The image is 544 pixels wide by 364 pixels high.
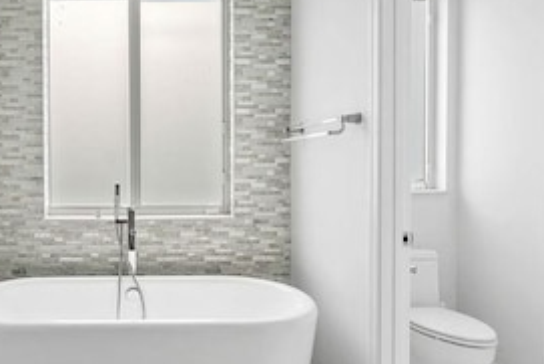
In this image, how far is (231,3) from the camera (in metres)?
3.41

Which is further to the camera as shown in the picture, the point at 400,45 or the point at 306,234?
the point at 306,234

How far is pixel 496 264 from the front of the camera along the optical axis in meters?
3.55

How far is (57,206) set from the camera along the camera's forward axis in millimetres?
3362

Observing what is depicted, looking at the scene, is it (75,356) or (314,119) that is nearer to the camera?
(75,356)

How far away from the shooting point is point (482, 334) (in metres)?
3.06

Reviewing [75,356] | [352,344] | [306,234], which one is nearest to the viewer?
[75,356]

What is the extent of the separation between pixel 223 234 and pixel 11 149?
1.25 metres

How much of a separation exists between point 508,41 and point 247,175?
1445mm

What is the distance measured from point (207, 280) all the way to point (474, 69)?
1832 millimetres

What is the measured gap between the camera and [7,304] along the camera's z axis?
2.85 metres

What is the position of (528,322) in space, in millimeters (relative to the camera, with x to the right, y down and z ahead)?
(1190, 677, 3365)

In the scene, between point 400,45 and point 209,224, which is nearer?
point 400,45

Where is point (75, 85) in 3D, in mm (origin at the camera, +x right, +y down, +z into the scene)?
(-1116, -550, 3375)

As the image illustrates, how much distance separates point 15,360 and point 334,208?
4.95 feet

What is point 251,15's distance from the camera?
11.3 ft

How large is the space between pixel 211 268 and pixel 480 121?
1623 mm

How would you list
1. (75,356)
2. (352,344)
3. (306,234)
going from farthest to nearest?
(306,234)
(352,344)
(75,356)

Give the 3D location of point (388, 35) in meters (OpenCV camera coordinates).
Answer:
(0.41, -0.55, 2.46)

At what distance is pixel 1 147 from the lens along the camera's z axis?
3.13 m

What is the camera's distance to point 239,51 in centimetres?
343

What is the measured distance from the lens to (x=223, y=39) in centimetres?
354

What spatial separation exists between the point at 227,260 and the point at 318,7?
54.6 inches
